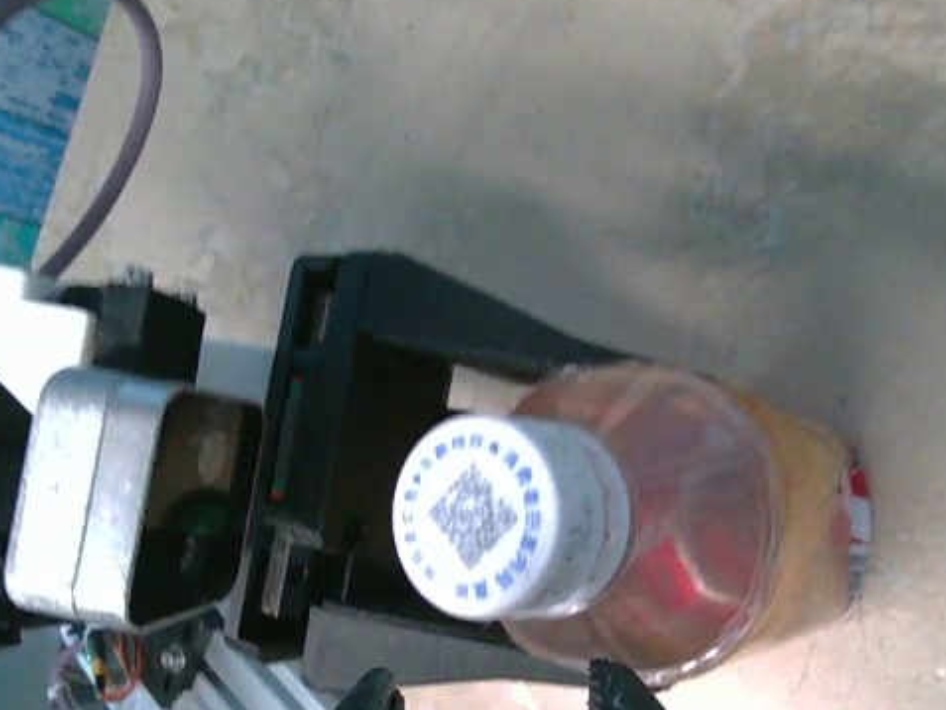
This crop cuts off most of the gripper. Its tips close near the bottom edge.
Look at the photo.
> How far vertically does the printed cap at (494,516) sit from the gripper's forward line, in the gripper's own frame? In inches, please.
up 0.5
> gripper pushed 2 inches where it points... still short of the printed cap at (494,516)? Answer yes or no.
no
